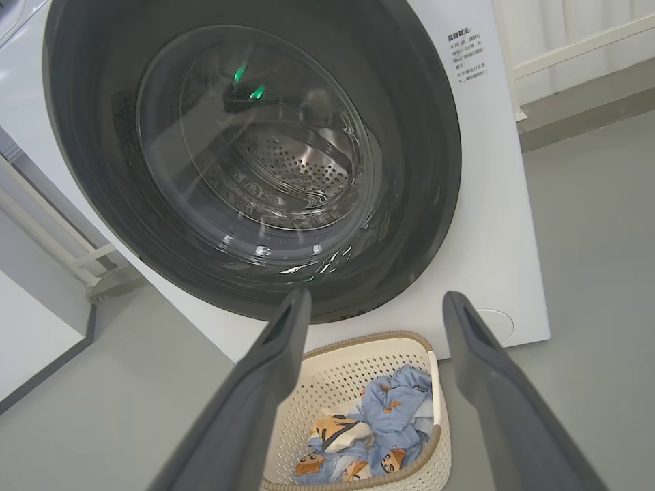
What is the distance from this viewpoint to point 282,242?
0.51m

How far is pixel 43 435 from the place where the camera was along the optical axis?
1068 millimetres

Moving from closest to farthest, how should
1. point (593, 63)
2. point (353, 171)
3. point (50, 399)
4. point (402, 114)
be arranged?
point (402, 114) → point (353, 171) → point (593, 63) → point (50, 399)

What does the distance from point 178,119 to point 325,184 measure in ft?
0.64

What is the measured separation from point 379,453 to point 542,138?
100.2cm

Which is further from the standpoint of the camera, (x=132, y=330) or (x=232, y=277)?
(x=132, y=330)

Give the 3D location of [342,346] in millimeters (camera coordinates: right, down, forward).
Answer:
(26, 172, 577)

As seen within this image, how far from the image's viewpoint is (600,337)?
1.577 ft

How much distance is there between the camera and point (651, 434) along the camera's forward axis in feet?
1.18

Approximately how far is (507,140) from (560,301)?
0.39 m

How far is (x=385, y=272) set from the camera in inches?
17.12

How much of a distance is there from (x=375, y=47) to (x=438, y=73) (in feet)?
0.20

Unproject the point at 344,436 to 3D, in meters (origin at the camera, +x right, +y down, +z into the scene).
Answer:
(0.025, 0.278, 0.487)

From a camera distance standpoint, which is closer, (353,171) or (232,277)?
(353,171)

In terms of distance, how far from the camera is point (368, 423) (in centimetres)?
51.9

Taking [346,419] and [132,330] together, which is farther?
[132,330]

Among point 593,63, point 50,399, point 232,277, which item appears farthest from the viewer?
point 50,399

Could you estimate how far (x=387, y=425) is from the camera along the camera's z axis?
1.573ft

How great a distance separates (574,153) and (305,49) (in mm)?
927

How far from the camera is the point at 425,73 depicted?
294 millimetres

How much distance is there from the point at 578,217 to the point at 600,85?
24.61 inches

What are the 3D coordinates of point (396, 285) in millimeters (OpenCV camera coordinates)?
(91, 53, 440)

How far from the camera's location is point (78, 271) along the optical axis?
1.77 meters
